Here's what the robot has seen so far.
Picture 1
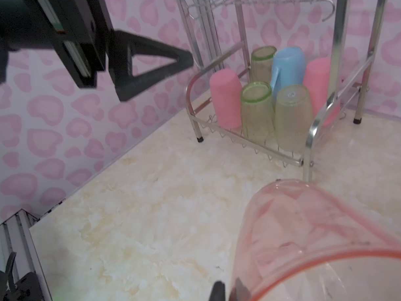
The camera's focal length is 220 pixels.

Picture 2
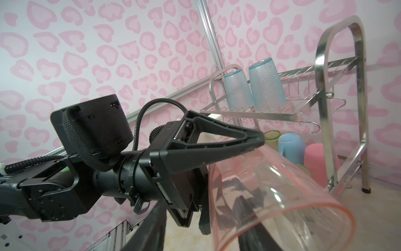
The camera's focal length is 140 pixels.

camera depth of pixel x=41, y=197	15.9cm.
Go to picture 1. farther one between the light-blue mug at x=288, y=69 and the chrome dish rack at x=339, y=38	The light-blue mug.
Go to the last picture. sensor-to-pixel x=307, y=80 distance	45.2cm.
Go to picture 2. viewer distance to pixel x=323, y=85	21.4cm.
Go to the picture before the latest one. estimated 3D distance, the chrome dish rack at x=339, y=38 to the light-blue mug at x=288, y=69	18.2cm.
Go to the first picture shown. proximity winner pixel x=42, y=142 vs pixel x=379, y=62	Pixel x=379, y=62.
